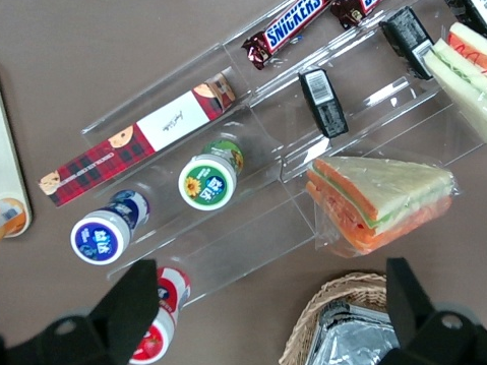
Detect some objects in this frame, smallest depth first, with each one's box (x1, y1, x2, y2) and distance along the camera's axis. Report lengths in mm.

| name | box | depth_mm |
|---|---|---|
| wrapped sandwich | [307, 157, 455, 254] | 304 |
| chocolate bar | [379, 7, 433, 79] | 383 |
| white plastic bottle | [178, 138, 244, 210] | 389 |
| chocolate bar | [299, 69, 349, 138] | 397 |
| white plastic bottle | [70, 190, 149, 265] | 403 |
| chocolate bar | [39, 73, 236, 206] | 433 |

